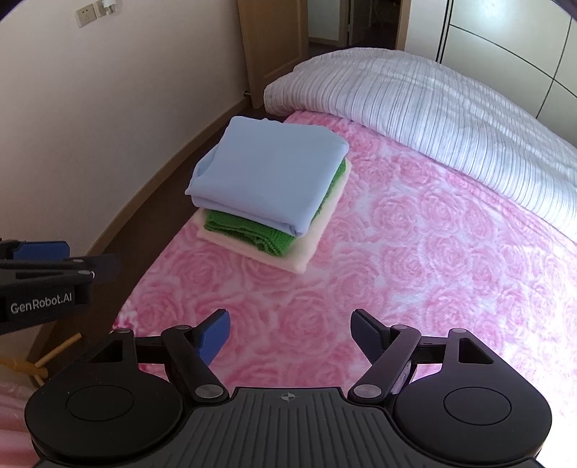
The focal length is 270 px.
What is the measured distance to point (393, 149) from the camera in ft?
2.177

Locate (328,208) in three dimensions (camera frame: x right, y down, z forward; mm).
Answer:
(78, -79, 516)

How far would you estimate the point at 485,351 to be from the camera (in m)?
0.066

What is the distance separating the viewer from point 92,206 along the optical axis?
0.983 m

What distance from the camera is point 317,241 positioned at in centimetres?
49.0

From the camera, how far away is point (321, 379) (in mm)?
384

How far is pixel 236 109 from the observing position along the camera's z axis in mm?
1598

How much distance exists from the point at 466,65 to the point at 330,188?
1.791 m

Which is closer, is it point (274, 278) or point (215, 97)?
point (274, 278)

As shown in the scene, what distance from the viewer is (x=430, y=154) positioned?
0.635 meters

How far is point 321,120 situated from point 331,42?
8.760ft

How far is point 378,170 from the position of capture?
24.58 inches

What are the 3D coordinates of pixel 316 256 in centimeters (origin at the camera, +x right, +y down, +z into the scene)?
(5.2, 1.4, 50.1)

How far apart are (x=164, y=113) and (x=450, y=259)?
1.354 m

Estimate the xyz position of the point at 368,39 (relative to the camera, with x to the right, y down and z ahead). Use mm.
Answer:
(997, -2620, 2498)

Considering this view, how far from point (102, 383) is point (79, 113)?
3.833 ft

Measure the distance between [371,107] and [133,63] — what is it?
1003mm

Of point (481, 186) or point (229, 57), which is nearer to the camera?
point (481, 186)

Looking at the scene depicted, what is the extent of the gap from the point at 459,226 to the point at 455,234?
0.099 ft

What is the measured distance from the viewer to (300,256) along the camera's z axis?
45.7 centimetres

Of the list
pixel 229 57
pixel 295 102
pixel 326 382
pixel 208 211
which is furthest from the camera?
pixel 229 57

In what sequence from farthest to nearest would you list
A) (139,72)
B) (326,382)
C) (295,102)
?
1. (139,72)
2. (295,102)
3. (326,382)

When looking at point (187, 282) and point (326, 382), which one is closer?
point (326, 382)
